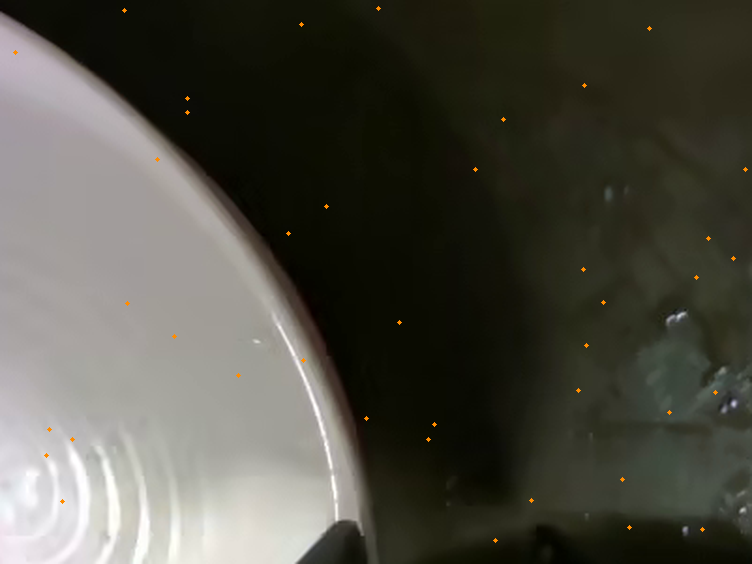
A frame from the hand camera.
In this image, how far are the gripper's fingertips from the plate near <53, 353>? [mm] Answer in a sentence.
I'd put it at 88 mm.
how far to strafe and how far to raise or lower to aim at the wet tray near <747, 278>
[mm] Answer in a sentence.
Adjust 46 mm to the right and 40 mm up.
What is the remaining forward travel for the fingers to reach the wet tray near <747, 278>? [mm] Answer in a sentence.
That'd be 15 mm.
